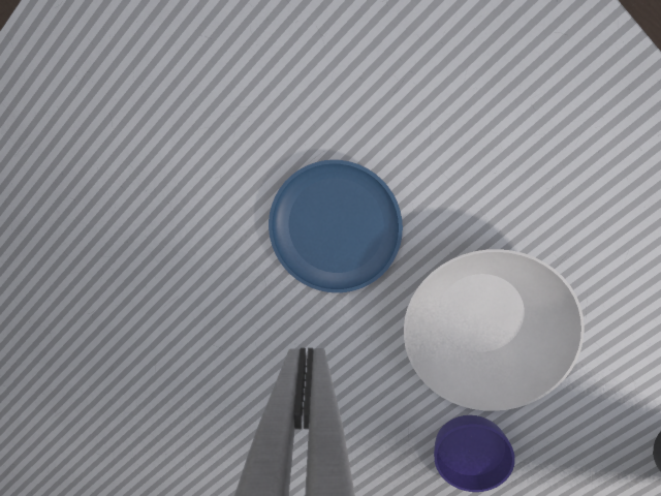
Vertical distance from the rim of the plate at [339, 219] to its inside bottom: 1 cm
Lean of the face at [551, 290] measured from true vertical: 35°
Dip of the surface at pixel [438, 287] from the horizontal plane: 51°
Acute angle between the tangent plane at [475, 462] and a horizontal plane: 0°
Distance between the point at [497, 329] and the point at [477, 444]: 14 cm
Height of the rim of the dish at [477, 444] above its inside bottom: 2 cm
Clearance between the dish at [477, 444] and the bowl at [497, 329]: 5 cm
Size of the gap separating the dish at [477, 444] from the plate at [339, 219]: 18 cm
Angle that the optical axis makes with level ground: 75°
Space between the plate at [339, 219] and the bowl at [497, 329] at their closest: 4 cm
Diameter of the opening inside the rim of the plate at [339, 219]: 13 cm
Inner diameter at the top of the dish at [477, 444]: 8 cm
